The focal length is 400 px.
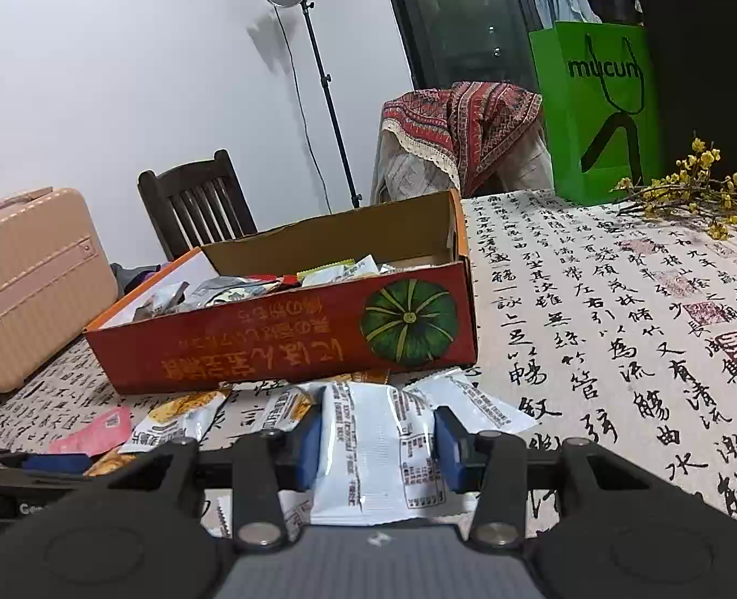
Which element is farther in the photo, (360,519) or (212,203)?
(212,203)

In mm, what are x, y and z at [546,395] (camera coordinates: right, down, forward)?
(98, 52, 204)

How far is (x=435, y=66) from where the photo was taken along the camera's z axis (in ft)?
5.728

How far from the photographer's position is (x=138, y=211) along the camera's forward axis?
884mm

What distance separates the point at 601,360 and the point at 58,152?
0.991 m

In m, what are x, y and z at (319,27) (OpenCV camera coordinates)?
(-0.230, -1.245, 1.541)

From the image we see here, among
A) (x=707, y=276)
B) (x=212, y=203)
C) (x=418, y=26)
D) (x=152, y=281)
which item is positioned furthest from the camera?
(x=418, y=26)

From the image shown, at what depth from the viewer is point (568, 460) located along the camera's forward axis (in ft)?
0.251

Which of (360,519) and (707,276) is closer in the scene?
(360,519)

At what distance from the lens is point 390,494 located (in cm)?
11.6

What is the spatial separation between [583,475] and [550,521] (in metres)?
0.086

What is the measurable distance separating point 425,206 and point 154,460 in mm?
392

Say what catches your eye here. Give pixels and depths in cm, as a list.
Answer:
- red-orange cardboard box (282, 341): 26.0 cm
- white snack packet (379, 460): 12.3 cm

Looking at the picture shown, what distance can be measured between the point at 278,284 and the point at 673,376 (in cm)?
33.6

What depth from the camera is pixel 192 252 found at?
0.481 m

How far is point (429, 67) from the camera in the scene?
174.8 centimetres

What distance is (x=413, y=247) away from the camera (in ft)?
1.477

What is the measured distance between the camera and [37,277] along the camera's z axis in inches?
17.76
